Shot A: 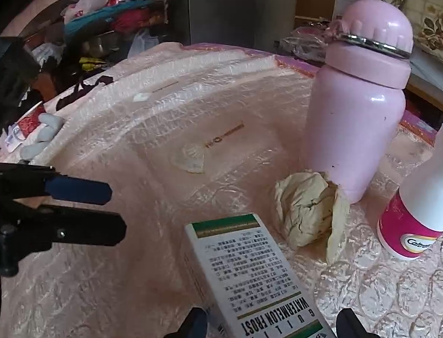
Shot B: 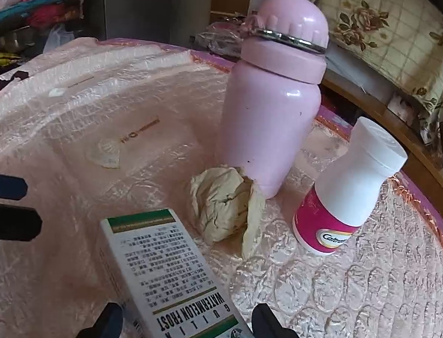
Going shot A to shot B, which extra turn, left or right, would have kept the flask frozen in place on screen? left
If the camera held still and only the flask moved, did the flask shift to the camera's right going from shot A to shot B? no
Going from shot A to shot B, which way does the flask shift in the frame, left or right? left
